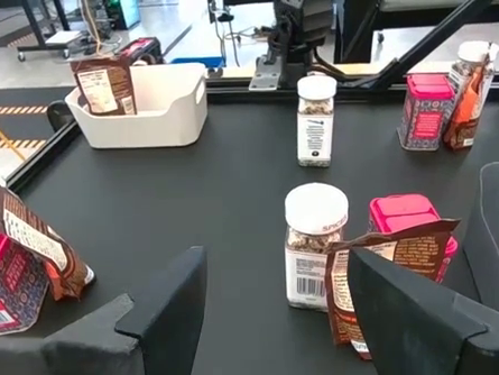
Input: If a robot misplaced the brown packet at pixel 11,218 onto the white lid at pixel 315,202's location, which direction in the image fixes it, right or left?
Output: left
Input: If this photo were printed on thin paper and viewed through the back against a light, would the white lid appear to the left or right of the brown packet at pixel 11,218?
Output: left
